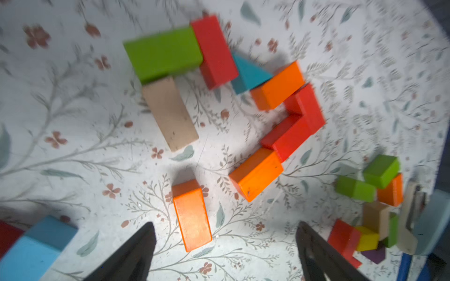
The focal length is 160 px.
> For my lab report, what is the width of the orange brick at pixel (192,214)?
about 2.9 centimetres
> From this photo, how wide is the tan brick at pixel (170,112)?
about 2.9 centimetres
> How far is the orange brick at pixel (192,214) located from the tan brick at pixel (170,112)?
about 9.7 centimetres
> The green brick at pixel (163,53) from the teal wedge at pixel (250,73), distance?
about 8.8 centimetres
